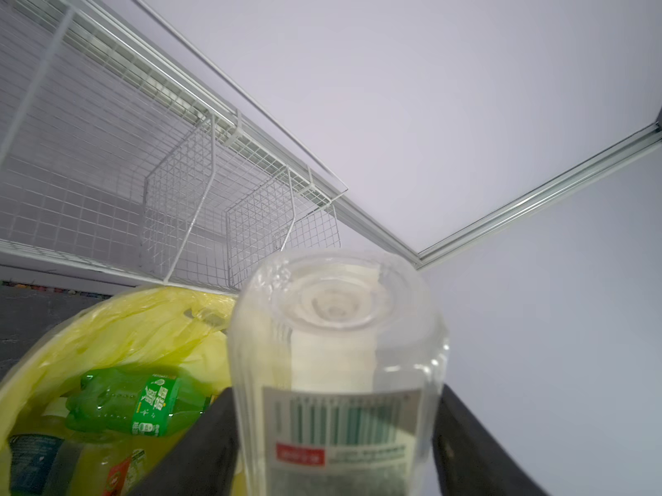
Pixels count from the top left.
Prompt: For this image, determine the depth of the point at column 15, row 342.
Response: around 14.6 in

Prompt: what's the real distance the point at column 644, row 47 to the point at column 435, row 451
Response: around 22.5 in

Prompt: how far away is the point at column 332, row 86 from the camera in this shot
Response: around 12.7 in

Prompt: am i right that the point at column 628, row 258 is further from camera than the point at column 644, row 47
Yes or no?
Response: yes

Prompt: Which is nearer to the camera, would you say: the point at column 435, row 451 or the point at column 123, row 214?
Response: the point at column 435, row 451

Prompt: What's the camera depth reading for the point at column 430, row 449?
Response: around 3.5 in

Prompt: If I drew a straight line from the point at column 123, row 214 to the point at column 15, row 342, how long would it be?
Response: around 8.0 in

